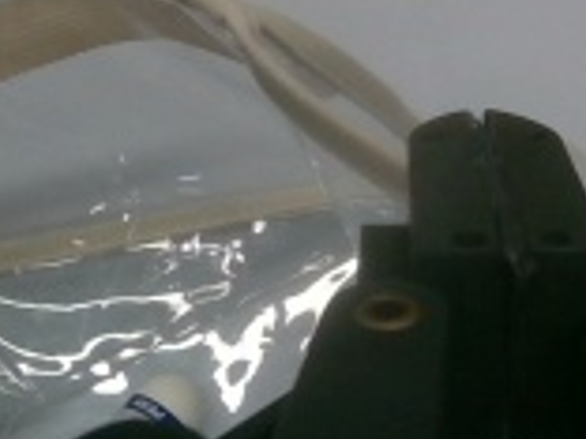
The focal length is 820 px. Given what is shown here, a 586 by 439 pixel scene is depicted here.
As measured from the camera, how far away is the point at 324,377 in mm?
66

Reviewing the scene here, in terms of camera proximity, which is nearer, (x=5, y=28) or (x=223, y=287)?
(x=5, y=28)

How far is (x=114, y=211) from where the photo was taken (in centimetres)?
34.6

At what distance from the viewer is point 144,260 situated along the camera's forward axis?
0.34m

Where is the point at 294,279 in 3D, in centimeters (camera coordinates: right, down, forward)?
(0.2, 2.4, 34.1)

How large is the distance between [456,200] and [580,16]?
34.6 cm

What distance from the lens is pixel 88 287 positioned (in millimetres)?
336

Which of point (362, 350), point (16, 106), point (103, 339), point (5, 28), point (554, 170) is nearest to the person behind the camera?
point (362, 350)

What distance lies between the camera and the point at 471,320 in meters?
0.08

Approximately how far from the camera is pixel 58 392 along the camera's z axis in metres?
0.32

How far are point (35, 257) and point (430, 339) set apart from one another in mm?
289

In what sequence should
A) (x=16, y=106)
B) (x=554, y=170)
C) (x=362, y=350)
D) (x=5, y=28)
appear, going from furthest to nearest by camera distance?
(x=16, y=106) → (x=5, y=28) → (x=554, y=170) → (x=362, y=350)

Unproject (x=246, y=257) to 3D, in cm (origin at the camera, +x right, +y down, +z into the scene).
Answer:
(-1.8, 1.5, 34.3)

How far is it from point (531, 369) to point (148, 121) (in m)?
0.30

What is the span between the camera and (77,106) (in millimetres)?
358

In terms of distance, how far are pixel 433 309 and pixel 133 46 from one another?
31.8cm

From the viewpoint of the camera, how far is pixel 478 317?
0.267 feet

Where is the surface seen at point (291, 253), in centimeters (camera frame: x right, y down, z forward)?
(0.0, 1.3, 34.5)

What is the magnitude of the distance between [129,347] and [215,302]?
3.6 centimetres

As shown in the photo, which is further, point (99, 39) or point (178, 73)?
point (178, 73)

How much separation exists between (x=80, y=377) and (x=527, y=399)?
26.7 centimetres

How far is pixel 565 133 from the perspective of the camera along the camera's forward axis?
375mm

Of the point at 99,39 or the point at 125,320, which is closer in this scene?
the point at 99,39
